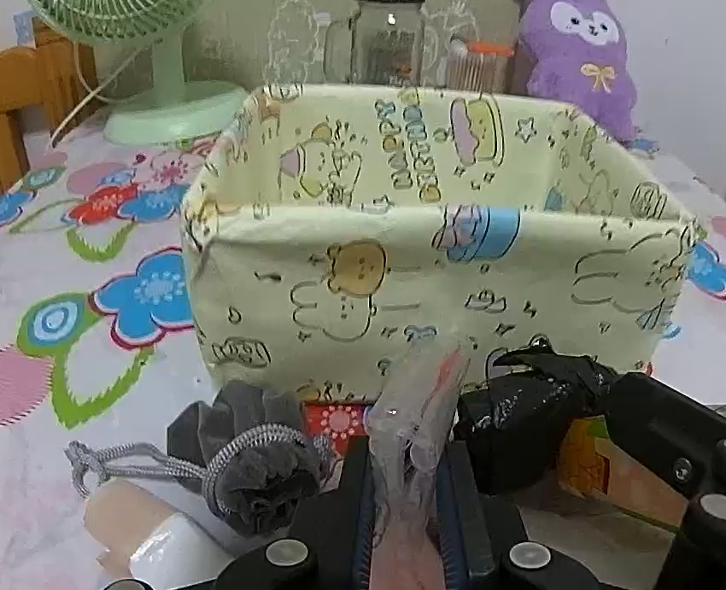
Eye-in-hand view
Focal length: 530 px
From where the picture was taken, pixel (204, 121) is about 49.8 cm away.
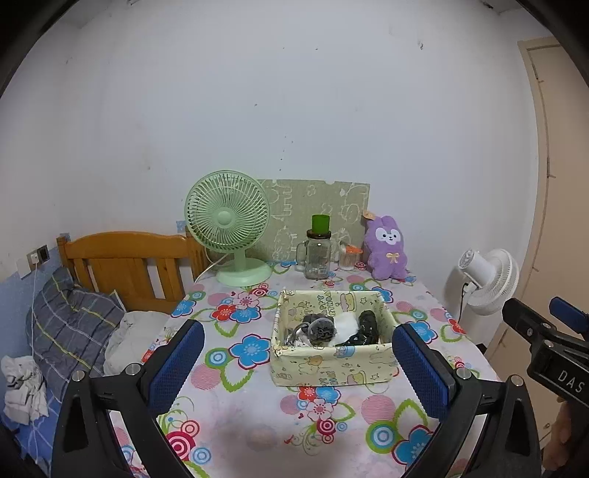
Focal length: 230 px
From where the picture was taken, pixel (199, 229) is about 52.6 cm away.
